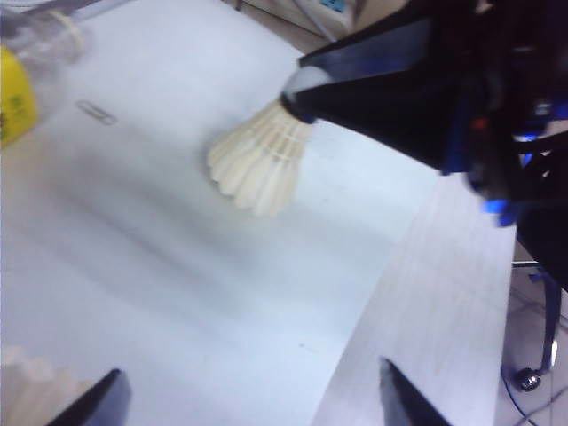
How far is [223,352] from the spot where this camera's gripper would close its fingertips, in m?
0.13

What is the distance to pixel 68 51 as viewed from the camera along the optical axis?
0.26 metres

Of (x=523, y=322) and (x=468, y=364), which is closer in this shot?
(x=468, y=364)

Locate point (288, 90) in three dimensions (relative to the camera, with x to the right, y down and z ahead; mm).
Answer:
(-1, -68, 222)

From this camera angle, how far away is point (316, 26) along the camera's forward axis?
0.52 m

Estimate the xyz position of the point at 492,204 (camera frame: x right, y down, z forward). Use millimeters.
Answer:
(80, -4, 161)

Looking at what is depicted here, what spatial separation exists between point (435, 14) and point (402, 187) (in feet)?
0.54

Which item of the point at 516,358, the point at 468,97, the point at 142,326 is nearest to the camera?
the point at 468,97

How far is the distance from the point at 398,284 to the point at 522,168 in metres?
0.22

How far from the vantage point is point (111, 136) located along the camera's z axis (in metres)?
0.27

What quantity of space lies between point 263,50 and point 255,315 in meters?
0.26

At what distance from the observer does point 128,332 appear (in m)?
0.21

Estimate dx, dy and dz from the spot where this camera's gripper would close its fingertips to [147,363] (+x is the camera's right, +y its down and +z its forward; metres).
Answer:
(-0.063, 0.037, 0.109)

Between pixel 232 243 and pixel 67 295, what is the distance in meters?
0.09

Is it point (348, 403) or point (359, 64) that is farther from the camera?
point (348, 403)

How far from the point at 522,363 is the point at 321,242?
1.13 meters

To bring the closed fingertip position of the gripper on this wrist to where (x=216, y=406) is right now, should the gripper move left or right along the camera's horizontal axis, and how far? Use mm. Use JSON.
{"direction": "left", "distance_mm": 29}

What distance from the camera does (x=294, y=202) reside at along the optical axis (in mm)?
294

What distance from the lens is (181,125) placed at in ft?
0.97

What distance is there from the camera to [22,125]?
232 millimetres

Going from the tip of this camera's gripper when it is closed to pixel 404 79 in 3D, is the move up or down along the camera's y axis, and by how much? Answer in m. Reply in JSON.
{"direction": "up", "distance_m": 0.100}

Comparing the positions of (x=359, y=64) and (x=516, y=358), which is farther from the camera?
(x=516, y=358)

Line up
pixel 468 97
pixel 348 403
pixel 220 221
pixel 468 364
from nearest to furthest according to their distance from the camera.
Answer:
1. pixel 468 97
2. pixel 220 221
3. pixel 348 403
4. pixel 468 364

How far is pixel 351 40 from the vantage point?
0.704ft

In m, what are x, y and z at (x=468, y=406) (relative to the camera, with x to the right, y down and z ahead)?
(0.140, 0.153, 0.321)

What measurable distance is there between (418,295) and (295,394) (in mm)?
183

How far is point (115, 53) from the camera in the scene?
31.2 cm
